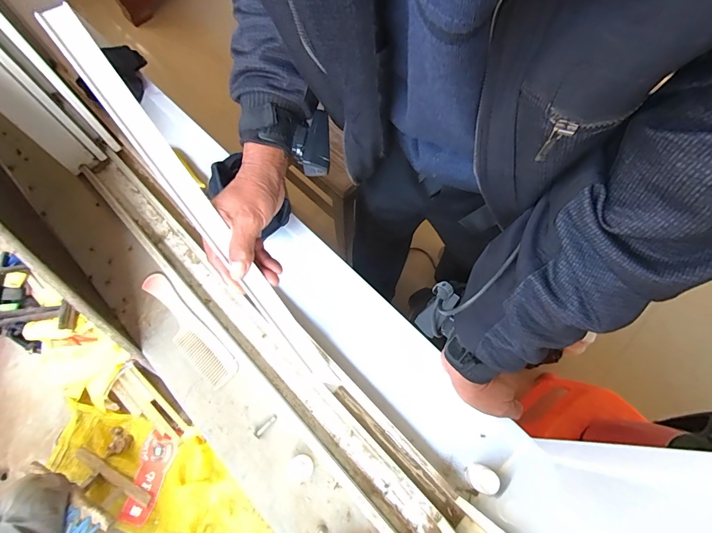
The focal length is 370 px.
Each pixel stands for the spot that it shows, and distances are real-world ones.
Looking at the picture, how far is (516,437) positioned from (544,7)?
1.437 feet

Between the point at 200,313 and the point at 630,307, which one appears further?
the point at 200,313

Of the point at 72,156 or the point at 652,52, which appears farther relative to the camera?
the point at 72,156

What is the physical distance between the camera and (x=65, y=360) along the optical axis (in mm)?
1183

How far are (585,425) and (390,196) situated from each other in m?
0.71

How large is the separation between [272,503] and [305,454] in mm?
65

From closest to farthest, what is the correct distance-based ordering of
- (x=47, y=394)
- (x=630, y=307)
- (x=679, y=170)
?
(x=679, y=170), (x=630, y=307), (x=47, y=394)

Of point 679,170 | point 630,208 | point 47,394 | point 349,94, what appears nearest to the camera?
point 679,170

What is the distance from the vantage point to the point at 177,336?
525 millimetres

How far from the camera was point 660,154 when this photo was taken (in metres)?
0.19

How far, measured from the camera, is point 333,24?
25.1 cm

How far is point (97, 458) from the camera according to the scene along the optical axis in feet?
3.93

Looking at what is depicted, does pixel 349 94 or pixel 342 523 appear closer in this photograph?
pixel 349 94

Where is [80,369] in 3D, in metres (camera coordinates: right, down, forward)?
(-0.893, 0.333, 1.192)

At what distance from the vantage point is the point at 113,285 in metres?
0.57

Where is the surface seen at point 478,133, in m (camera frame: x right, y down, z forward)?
(0.090, -0.098, 0.271)

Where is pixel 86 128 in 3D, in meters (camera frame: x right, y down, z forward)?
(-0.434, -0.222, 0.592)

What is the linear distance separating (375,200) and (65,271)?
50.7 centimetres

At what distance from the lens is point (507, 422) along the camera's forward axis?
461 mm

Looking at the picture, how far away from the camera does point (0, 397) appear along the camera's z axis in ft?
4.36

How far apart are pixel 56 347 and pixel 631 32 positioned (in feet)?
5.22

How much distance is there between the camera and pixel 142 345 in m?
0.53

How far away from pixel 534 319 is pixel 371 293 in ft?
0.89
